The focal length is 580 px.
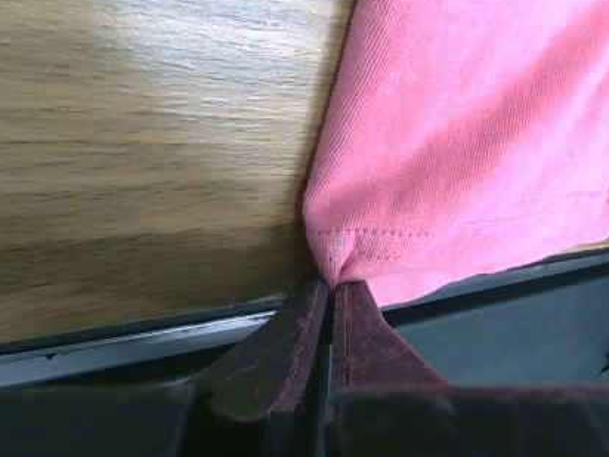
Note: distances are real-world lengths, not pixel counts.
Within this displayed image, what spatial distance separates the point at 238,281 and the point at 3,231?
2.11 inches

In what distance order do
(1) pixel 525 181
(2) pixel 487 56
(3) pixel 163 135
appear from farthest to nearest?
(1) pixel 525 181
(2) pixel 487 56
(3) pixel 163 135

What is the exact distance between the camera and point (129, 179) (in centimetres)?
11.1

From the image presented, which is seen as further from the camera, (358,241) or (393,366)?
(358,241)

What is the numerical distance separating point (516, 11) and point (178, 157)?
85 mm

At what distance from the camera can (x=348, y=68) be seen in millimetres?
120

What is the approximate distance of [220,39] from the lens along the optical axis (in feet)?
0.345

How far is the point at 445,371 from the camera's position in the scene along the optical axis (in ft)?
0.735

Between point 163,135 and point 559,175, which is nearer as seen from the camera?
point 163,135

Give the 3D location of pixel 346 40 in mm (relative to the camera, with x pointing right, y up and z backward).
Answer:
(9, 39, -119)

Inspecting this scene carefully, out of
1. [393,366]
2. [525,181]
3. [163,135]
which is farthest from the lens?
[525,181]

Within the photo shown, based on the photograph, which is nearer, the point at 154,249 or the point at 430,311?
the point at 154,249

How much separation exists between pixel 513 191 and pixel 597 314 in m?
0.168

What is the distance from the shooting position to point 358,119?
125 mm

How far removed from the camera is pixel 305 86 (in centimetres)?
12.0

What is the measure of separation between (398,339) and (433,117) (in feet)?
0.202

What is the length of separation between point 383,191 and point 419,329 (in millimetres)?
74

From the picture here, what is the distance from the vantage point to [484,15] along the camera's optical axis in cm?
12.7

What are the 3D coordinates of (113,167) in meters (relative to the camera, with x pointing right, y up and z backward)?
(-0.034, 0.011, -0.108)

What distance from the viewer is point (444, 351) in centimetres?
21.5

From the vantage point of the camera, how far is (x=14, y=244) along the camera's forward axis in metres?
0.107

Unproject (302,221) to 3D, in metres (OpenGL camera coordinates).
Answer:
(0.000, 0.002, -0.142)

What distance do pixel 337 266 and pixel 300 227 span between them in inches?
0.53
